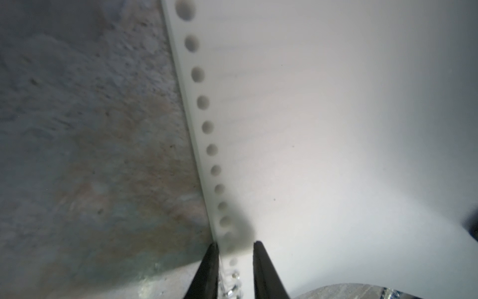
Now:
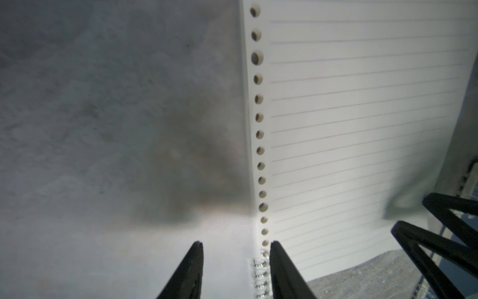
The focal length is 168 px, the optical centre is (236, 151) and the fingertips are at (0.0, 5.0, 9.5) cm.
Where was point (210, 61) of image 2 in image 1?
[136, 52]
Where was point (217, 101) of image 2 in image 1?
[154, 108]
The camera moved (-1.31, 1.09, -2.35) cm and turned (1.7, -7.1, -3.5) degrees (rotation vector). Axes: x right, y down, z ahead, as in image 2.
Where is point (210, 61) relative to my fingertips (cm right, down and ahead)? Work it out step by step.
Same point in image 1: (136, 52)
Lens distortion: small
With the camera's turn undone = (136, 52) rotated by (-1.7, 7.1, 3.5) degrees = (169, 59)
Disparity in x = 169 − 210 = -41 px
Pixels from centre = 169 − 236 = -67 px
Depth = (focal length × move right − pixels from centre × move ahead) / disparity = (168 × (-1.31) − (-67) × (-2.35)) / (-41) = (-220.08 − 157.45) / (-41) = -377.53 / (-41) = 9.2 cm
Right of the camera ≈ -1.4 cm
Down from the camera ≈ -4.6 cm
From the fingertips = (right, down, depth) − fingertips = (-1.4, -4.6, 9.2) − (0.0, 5.0, 9.5) = (-1.4, -9.6, -0.3) cm
If I closed now, would that point be between the fingertips? no
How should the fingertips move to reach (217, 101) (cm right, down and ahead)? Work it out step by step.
Same point in image 1: (154, 108)
Lens distortion: small
With the camera's turn undone = (154, 108) rotated by (-1.7, 7.1, 3.5) degrees = (181, 111)
Disparity in x = 181 − 217 = -36 px
Pixels from centre = 181 − 236 = -55 px
Depth = (focal length × move right − pixels from centre × move ahead) / disparity = (168 × (-1.31) − (-55) × (-2.35)) / (-36) = (-220.08 − 129.25) / (-36) = -349.33 / (-36) = 9.7 cm
Right of the camera ≈ -1.1 cm
Down from the camera ≈ -2.7 cm
From the fingertips = (right, down, depth) − fingertips = (-1.1, -2.7, 9.7) − (0.0, 5.0, 9.5) = (-1.1, -7.7, 0.2) cm
If I closed now, would that point be between the fingertips? no
